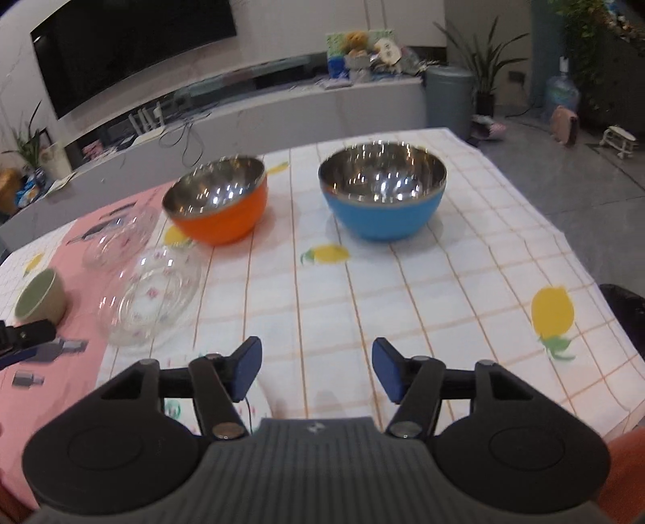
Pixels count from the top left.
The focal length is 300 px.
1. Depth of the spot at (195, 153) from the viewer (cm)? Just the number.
134.7
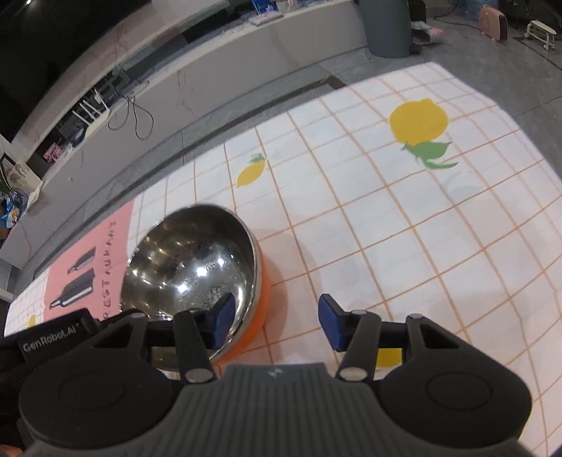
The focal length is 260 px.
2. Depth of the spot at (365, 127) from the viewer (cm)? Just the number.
26.7
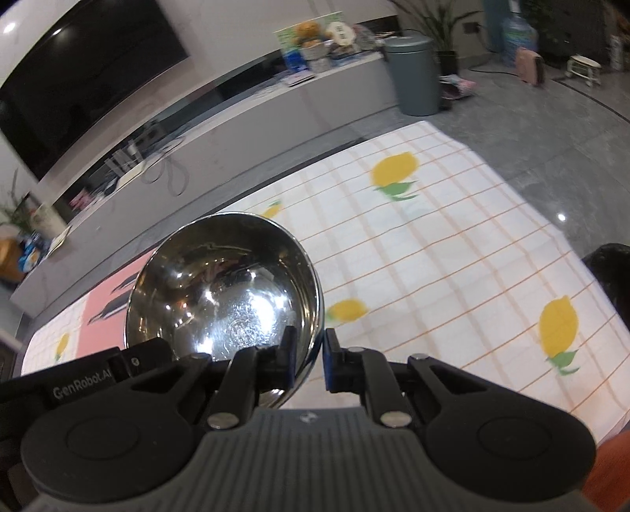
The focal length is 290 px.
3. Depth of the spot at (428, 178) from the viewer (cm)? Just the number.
38.6
